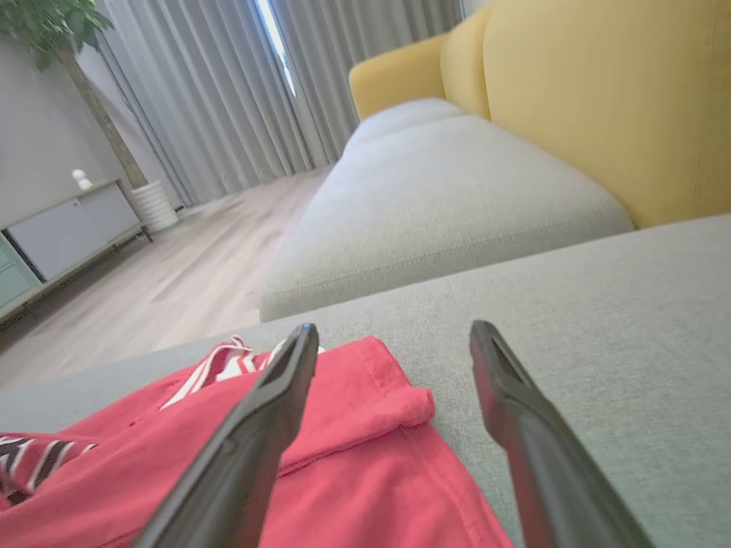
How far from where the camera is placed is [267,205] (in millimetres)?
2744

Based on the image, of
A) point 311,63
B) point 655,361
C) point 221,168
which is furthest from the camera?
point 221,168

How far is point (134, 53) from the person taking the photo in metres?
3.311

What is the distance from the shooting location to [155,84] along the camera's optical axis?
340.4 centimetres

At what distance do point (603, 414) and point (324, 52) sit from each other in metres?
3.586

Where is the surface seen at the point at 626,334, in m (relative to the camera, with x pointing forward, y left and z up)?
(0.213, -0.157, -0.036)

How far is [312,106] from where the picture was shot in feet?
11.122

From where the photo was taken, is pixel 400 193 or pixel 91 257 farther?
pixel 91 257

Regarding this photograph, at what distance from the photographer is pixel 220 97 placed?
11.213ft

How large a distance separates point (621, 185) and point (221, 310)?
4.178ft

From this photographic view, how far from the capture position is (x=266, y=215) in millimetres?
2541

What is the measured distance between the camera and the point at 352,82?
8.385 ft

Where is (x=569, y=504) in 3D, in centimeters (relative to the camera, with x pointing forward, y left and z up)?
(5.6, -3.3, -3.8)

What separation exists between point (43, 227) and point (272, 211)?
1.212 metres

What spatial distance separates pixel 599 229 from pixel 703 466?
1.300 feet

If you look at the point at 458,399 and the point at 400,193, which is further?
the point at 400,193

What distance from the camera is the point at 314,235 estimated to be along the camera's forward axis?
2.115 feet
